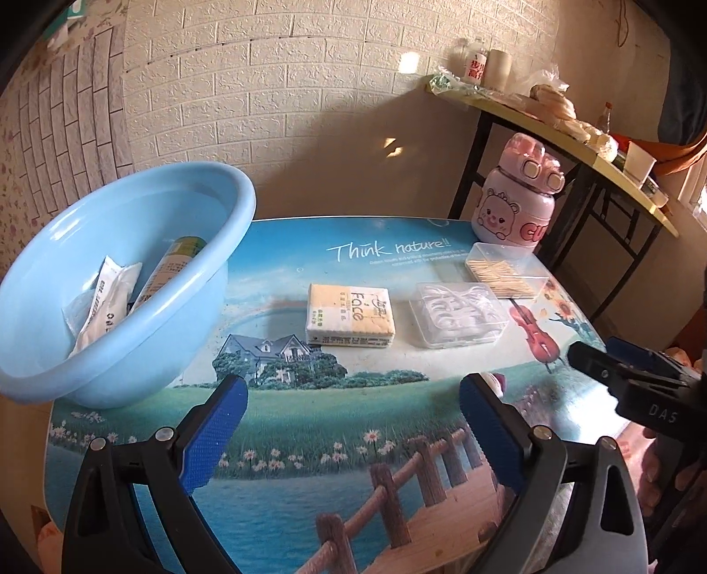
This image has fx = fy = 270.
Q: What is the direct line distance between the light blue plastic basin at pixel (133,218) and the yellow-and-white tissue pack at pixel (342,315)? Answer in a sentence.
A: The distance of the light blue plastic basin at pixel (133,218) from the yellow-and-white tissue pack at pixel (342,315) is about 9.8 inches.
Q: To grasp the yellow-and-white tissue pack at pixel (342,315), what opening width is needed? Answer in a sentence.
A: The width of the yellow-and-white tissue pack at pixel (342,315) is 2.4 inches.
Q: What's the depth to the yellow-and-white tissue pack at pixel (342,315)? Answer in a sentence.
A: The distance between the camera and the yellow-and-white tissue pack at pixel (342,315) comes out to 7.5 inches.
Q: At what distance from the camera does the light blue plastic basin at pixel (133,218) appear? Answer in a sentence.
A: The scene depth at the light blue plastic basin at pixel (133,218) is 8.3 inches.
